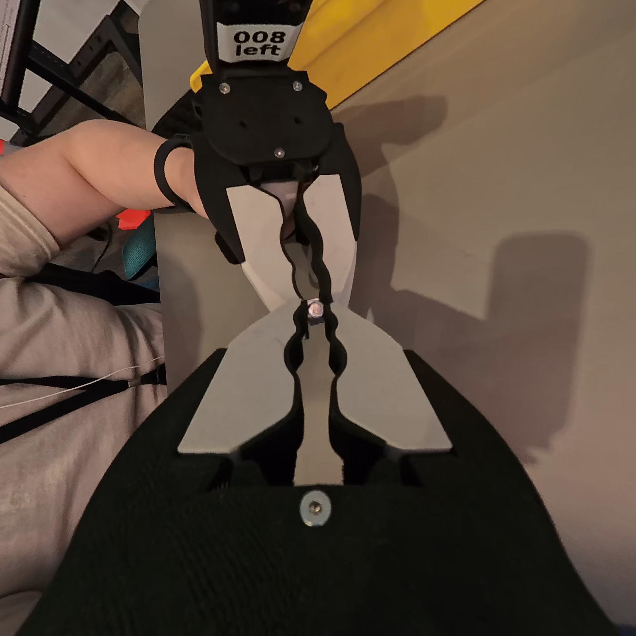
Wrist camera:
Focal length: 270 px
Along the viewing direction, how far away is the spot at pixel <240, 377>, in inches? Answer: 3.3 inches, roughly.
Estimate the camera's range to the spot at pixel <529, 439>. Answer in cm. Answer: 17.1 centimeters.
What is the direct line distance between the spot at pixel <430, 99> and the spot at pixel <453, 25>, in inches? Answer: Approximately 2.2 inches.
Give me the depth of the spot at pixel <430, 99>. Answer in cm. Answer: 21.5 centimeters from the camera.
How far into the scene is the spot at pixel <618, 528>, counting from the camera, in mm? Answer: It's 150 millimeters away.
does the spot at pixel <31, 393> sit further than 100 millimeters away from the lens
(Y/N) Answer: Y
